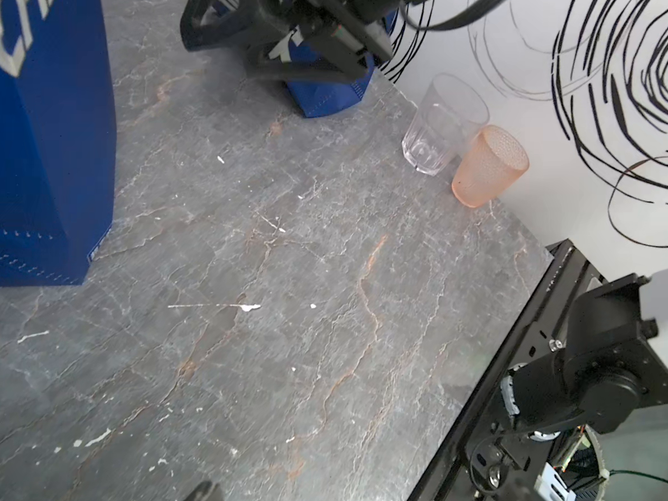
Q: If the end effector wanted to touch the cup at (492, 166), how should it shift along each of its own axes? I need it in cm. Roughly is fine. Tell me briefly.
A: It's 16 centimetres to the right, 0 centimetres up and 40 centimetres forward.
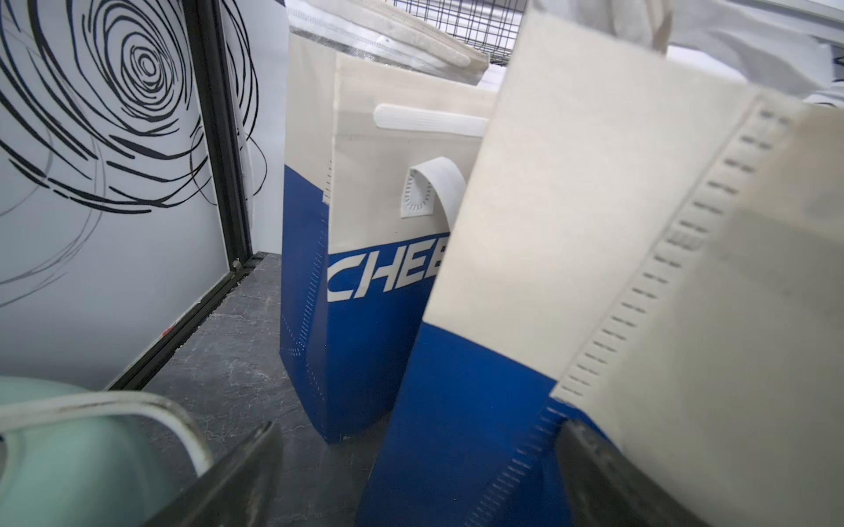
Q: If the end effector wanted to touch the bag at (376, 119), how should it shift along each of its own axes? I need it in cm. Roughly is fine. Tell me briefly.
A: It's 2 centimetres to the left, 8 centimetres up and 9 centimetres forward.
